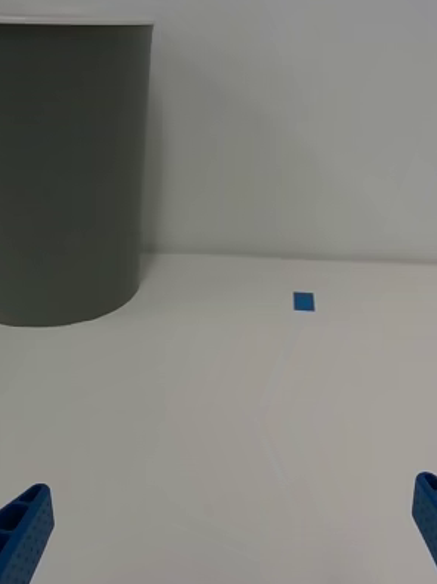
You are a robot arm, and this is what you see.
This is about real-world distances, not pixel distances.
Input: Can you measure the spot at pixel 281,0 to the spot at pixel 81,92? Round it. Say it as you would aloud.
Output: Nine inches
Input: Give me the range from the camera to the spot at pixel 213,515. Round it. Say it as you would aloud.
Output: Twelve inches
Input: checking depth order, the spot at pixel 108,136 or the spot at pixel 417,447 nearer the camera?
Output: The spot at pixel 417,447
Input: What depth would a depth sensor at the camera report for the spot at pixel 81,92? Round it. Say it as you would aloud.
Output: Sixteen inches
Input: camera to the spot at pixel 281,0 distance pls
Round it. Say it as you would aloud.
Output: Twenty-one inches
